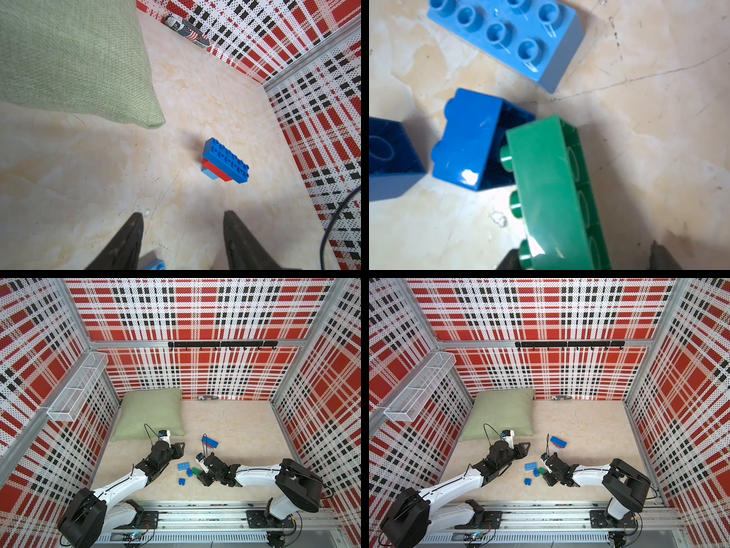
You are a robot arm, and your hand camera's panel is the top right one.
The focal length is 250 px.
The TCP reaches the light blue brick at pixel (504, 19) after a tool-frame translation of 3.6 cm to the left, 7.9 cm up and 5.3 cm forward.
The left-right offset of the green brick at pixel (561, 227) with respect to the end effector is 0.8 cm to the left.
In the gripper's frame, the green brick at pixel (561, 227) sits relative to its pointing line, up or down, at 2.6 cm up.
